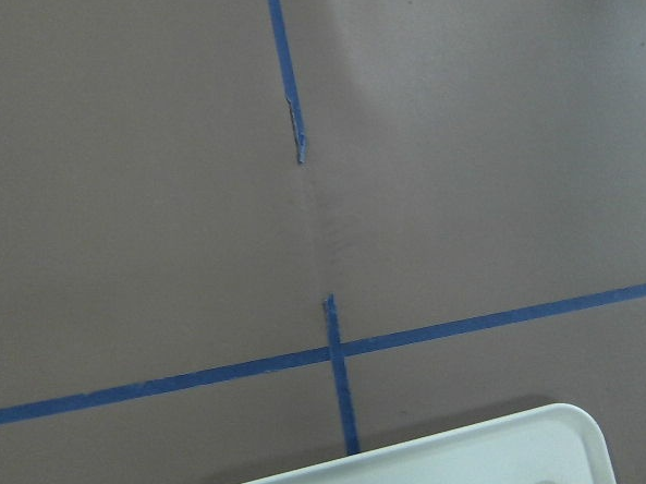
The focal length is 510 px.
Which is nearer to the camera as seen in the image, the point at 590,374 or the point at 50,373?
the point at 50,373

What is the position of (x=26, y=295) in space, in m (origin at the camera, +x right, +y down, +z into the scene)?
(-0.199, 0.036, 0.341)

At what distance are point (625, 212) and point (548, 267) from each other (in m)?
0.092

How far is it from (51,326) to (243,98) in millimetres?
215

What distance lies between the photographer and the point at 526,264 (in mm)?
401

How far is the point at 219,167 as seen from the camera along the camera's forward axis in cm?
38.3

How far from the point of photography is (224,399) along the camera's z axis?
13.51 inches

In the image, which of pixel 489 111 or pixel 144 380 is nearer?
pixel 144 380

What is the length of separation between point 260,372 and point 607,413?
0.264m

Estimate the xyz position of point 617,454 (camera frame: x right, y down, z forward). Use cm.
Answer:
(22.0, 15.9, 37.6)

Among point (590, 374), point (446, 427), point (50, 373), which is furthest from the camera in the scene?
point (590, 374)

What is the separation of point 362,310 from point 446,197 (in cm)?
11.5

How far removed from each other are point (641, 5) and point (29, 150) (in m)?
0.556

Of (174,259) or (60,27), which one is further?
(60,27)

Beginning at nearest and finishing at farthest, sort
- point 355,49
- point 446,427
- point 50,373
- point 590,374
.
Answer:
1. point 50,373
2. point 446,427
3. point 590,374
4. point 355,49

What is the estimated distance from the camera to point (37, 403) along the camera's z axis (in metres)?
0.326

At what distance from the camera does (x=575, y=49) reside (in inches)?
18.10

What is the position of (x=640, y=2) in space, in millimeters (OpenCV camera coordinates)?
(307, -232, 485)

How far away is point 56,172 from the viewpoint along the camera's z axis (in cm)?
36.4

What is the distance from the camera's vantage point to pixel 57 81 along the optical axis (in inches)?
14.97

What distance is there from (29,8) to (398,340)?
1.242 ft

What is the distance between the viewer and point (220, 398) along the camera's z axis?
0.343m

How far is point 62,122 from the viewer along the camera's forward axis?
0.373m
